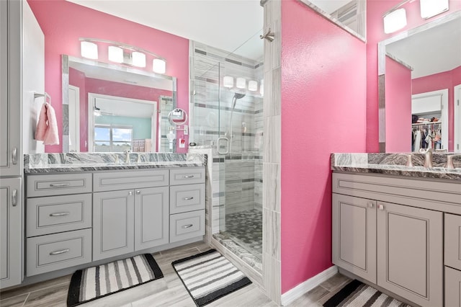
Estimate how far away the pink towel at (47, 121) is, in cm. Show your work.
Edges: (45, 101), (49, 145)
Actual span ≈ 38.3 cm
Apparent span = √((49 − 45)² + (145 − 101)²) = 44 px
Focal length ≈ 200 px
Distance from the camera = focal length × actual span / apparent span = 200 × 38.3 / 44 = 174.1 cm
